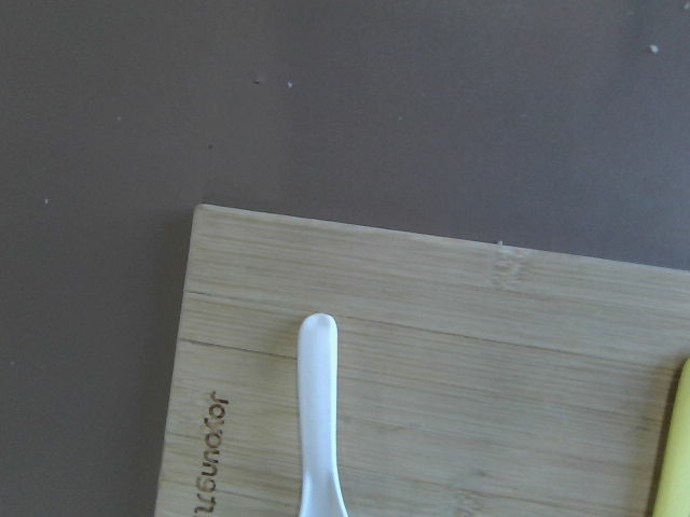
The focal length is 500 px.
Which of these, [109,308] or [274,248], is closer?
[274,248]

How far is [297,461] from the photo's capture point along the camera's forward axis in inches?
8.95

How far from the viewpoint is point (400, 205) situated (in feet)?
0.78

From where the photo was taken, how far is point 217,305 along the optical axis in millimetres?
230

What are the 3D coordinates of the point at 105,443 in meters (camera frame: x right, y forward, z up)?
(-0.123, 0.253, -0.095)

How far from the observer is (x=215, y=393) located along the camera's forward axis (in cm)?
23.0

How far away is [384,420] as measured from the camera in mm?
224

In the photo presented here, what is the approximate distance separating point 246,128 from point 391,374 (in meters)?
0.14

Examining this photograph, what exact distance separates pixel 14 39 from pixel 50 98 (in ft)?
0.12

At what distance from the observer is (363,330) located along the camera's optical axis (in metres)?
0.22

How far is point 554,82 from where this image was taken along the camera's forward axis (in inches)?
9.03

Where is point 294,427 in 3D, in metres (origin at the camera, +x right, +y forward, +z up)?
(-0.023, 0.227, -0.078)

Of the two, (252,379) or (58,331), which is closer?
(252,379)

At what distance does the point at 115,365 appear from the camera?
0.25 meters

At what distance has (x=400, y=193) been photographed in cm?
23.7

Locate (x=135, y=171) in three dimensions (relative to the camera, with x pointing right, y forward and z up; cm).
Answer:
(-10.6, 24.9, 4.3)

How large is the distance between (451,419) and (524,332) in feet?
0.17

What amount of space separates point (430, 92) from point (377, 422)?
0.508 ft

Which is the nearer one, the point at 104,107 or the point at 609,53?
the point at 609,53

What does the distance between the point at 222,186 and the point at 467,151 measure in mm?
119

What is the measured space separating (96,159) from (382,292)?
0.521 ft
